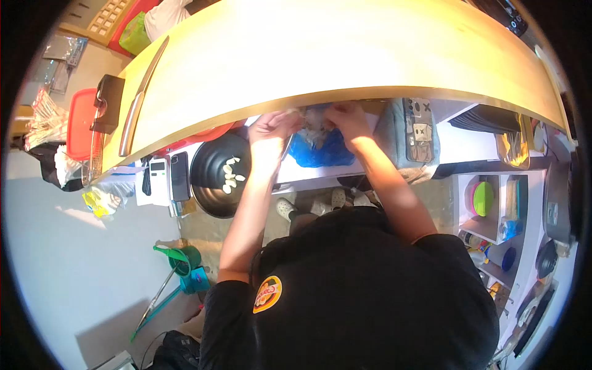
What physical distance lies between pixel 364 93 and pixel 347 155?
184mm

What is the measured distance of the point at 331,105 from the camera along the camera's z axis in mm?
305

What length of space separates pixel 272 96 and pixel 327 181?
87.9cm

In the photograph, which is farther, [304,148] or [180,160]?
[180,160]

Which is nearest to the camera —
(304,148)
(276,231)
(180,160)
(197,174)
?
(304,148)

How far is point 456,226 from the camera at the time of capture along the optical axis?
3.530 ft

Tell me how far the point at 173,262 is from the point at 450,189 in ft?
8.430

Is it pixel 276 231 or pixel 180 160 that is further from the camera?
pixel 276 231

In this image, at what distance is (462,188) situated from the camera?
1004 mm

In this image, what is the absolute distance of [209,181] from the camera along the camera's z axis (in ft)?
1.543

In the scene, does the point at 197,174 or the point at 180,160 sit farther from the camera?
the point at 180,160

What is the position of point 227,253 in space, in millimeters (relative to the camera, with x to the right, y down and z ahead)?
(-123, 107, 324)

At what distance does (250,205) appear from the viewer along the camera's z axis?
31.5 cm

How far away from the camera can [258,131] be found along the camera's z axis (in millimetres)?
289

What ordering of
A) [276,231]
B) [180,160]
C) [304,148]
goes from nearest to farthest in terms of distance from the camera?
[304,148] → [180,160] → [276,231]

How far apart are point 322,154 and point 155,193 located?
57.5 centimetres

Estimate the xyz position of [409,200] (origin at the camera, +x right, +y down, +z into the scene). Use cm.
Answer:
(19.5, 0.7, 27.7)

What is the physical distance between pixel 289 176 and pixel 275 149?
0.538ft

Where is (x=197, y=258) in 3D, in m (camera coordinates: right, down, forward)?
(-0.936, 0.601, 1.586)

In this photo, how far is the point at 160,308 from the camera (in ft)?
3.612

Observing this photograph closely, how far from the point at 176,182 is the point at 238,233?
0.349 metres

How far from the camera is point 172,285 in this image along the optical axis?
4.419 ft

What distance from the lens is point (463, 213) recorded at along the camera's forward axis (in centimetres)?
101.1
